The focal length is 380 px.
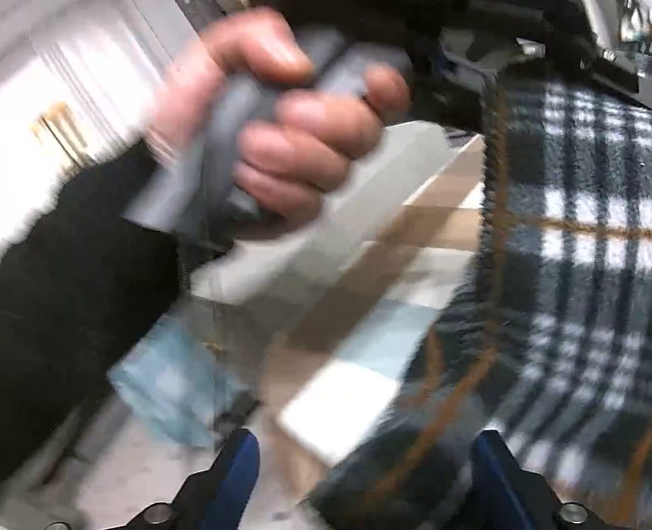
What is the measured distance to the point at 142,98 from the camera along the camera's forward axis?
2.558 meters

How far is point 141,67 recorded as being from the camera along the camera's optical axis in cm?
247.1

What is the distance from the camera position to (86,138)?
8.069ft

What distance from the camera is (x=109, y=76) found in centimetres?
239.7

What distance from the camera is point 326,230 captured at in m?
0.417

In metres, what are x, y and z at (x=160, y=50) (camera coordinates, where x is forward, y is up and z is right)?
(2.439, 1.690, -1.281)

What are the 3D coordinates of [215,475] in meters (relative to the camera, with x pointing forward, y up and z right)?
(0.086, -0.052, -0.030)

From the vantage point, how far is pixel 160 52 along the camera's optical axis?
2.449 metres

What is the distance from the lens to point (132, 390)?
0.745 m

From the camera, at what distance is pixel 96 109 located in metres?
2.435

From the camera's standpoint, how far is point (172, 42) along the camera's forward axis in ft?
7.864
